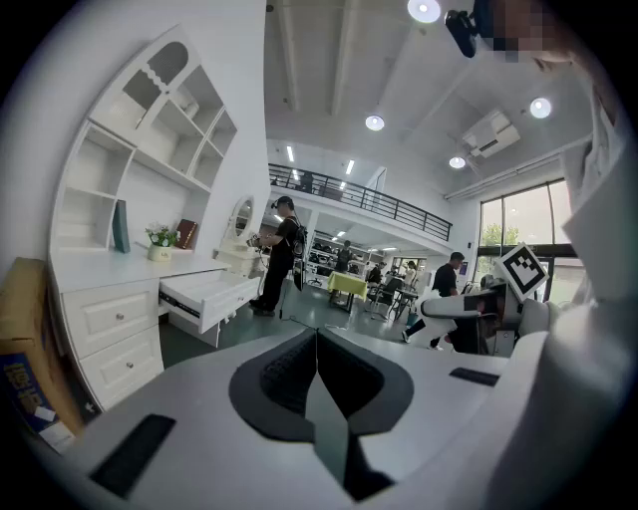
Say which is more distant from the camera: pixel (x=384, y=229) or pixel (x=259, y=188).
It's pixel (x=384, y=229).

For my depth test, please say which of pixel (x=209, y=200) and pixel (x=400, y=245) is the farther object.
I think pixel (x=400, y=245).

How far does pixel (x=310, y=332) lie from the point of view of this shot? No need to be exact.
That's 0.1 m.

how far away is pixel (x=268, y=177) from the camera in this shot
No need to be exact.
About 2.5 m.

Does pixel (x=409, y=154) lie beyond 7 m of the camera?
No

